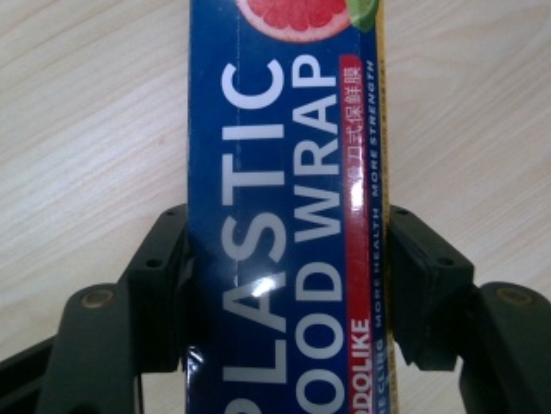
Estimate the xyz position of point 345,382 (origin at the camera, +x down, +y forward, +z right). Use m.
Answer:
(0.036, 0.077, 0.014)

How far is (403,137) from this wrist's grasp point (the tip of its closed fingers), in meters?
0.13

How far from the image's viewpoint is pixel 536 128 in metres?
0.23

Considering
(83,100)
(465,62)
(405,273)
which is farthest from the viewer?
(465,62)

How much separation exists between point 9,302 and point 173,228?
0.15 m

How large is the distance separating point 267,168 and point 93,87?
0.458 ft

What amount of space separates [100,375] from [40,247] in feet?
0.53

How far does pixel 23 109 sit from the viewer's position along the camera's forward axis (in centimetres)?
17.3

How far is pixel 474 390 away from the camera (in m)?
0.07

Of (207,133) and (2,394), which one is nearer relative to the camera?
(2,394)

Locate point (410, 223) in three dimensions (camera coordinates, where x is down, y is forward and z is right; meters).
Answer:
(0.004, 0.088, 0.031)

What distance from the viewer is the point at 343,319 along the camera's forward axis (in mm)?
78

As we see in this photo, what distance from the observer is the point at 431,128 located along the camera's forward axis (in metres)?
0.21

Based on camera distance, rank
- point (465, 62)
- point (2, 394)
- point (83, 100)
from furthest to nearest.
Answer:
point (465, 62)
point (83, 100)
point (2, 394)

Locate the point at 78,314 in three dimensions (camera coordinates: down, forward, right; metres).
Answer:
(0.018, 0.060, -0.033)

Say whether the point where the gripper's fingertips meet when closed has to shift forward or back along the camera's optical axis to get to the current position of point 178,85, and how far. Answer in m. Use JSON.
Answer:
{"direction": "forward", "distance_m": 0.072}

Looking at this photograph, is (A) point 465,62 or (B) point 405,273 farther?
(A) point 465,62

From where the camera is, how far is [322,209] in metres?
0.08

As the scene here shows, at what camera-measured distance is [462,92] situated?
216 millimetres

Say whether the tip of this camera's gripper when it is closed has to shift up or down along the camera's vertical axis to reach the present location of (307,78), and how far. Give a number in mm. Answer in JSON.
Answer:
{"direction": "up", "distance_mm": 36}

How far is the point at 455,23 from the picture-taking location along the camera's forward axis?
21.1 centimetres

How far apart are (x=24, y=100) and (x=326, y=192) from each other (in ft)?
0.55

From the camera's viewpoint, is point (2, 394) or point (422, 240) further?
point (422, 240)

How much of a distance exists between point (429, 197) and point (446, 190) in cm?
1.1

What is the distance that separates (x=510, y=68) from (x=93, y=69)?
8.91 inches

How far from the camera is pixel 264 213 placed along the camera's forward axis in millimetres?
82

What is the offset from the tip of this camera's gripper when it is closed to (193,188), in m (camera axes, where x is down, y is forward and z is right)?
(-0.012, -0.030, -0.020)
